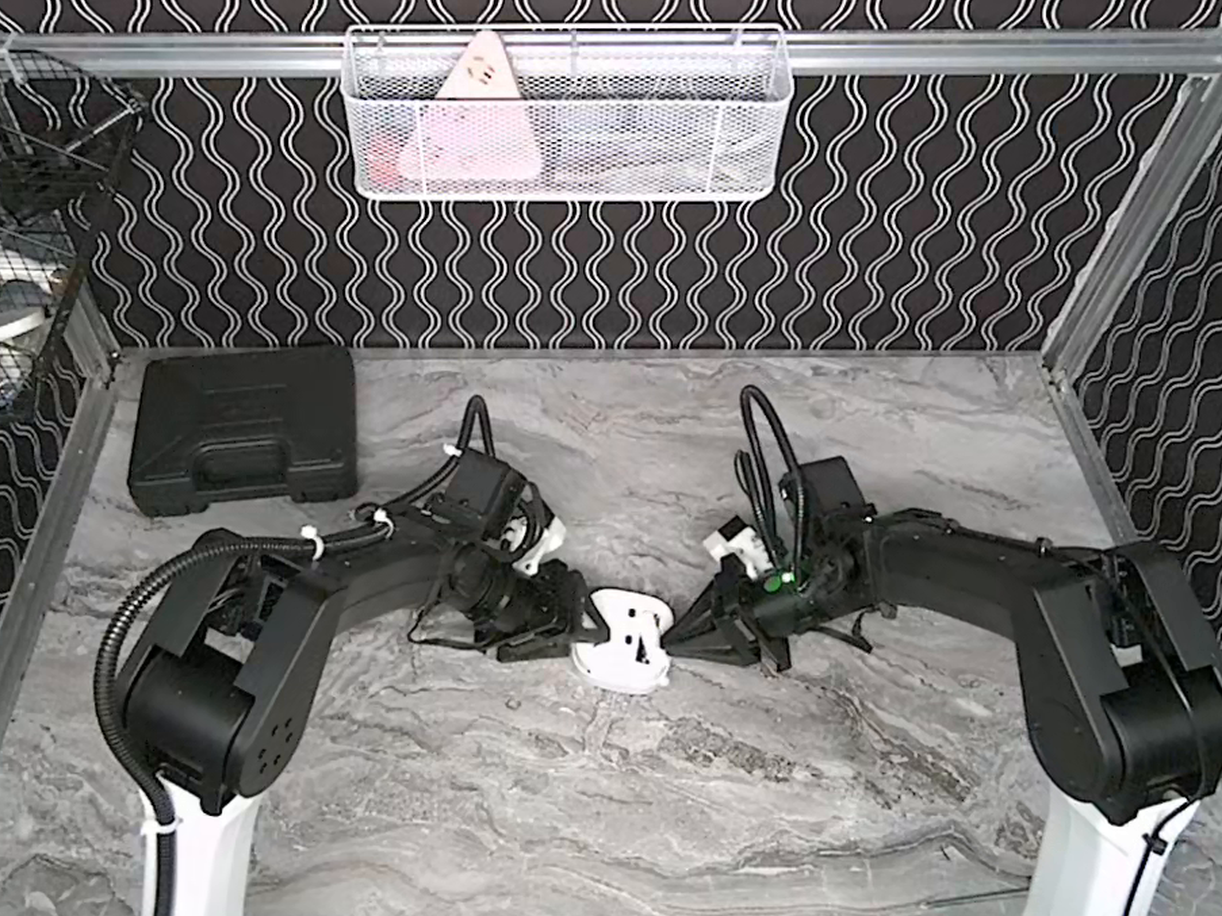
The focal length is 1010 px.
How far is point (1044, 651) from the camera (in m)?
0.54
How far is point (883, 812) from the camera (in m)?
0.88
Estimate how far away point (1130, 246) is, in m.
1.11
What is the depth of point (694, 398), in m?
1.20
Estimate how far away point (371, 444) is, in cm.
115.6
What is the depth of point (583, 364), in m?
1.23
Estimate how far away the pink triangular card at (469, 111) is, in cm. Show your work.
True span ≈ 12.2 cm
Edges: (469, 41), (469, 181)
Span in pixels = 181 − 41 = 140 px
Depth = focal length × true span ÷ span in pixels = 1010 × 12.2 ÷ 140 = 88.0 cm
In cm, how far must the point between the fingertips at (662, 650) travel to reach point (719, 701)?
7.7
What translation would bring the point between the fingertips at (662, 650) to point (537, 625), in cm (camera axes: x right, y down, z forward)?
-11.6, -3.3, -6.5
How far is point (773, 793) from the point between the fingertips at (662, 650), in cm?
15.7
